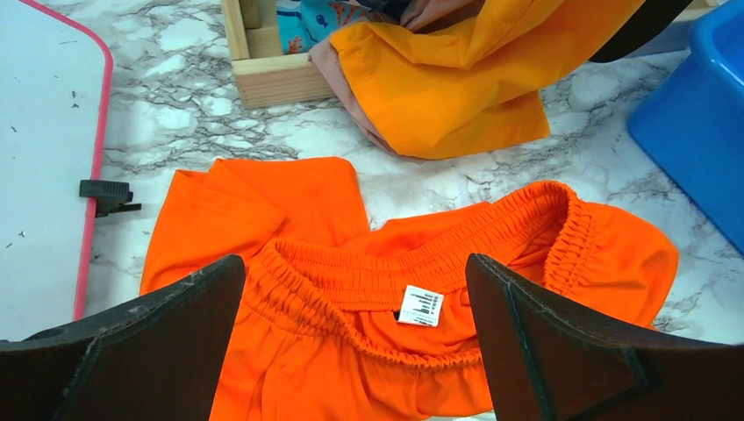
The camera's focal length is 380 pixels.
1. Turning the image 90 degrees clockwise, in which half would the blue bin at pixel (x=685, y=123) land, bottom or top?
Bottom
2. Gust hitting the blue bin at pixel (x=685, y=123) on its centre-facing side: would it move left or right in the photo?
Right
